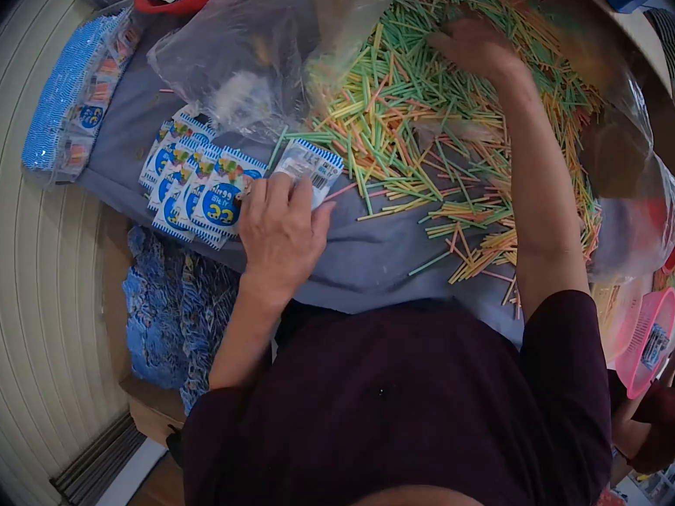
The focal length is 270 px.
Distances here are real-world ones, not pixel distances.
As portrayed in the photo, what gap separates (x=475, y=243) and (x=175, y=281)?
69.6cm

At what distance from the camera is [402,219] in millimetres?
334

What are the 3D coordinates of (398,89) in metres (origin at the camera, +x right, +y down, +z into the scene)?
(0.072, -0.196, 0.272)

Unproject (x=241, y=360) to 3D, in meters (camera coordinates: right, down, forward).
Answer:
(-0.112, 0.125, 0.281)

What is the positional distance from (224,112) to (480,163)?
1.135 feet

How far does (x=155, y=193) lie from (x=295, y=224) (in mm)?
221

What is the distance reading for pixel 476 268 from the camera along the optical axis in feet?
1.113

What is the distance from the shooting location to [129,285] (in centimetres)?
59.7

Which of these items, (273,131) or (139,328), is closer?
(273,131)

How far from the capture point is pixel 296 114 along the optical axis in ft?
0.969

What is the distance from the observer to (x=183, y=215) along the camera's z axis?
0.310m

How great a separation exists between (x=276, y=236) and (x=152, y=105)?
0.340 meters

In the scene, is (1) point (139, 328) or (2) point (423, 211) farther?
(1) point (139, 328)

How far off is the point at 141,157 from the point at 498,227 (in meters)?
0.559

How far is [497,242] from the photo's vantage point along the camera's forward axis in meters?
0.330

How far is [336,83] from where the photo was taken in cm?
26.4

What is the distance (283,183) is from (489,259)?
290mm

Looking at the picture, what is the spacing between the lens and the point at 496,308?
0.343 metres

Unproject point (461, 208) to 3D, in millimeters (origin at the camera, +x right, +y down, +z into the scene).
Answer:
(166, -59, 328)

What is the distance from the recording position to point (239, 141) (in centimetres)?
32.2
